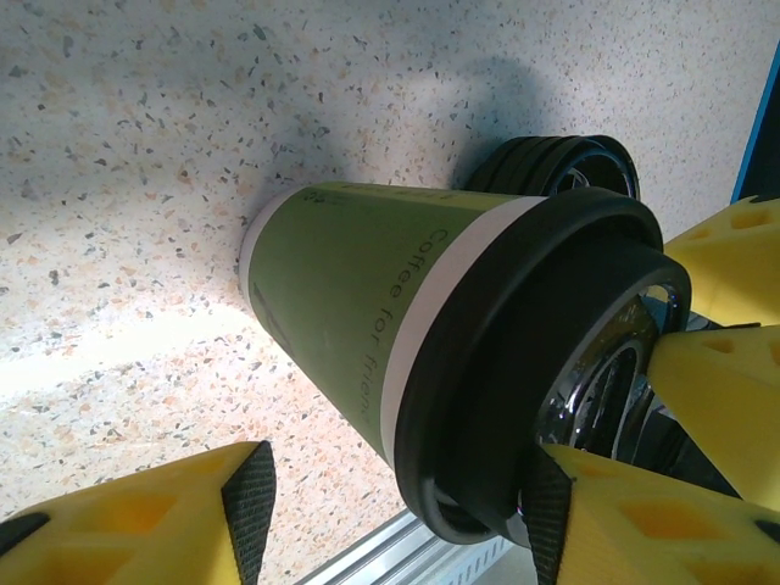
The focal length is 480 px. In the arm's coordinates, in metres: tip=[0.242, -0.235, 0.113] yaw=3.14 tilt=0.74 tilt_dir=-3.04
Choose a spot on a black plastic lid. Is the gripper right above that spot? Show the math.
Black plastic lid: pixel (524, 366)
Spot straight below the gripper: (396, 466)
Error right in the picture ≈ 0.017 m
Error up in the picture ≈ 0.023 m
Picture right, in the arm's axes = (cos(yaw), sin(yaw)) = (cos(3.14), sin(3.14)) = (-1.000, 0.002)
Picture up, in the arm's axes = (-sin(yaw), cos(yaw)) = (-0.002, -1.000)
Move = error right × picture right + error up × picture up = 0.017 × (-1.000, 0.002) + 0.023 × (-0.002, -1.000) = (-0.017, -0.023) m
New position = tip + move = (0.242, -0.235) + (-0.017, -0.023) = (0.225, -0.258) m
Length of the move = √((-0.017)² + (-0.023)²) = 0.029 m
Lined up (within 0.02 m)? 0.029 ≥ 0.02, so no
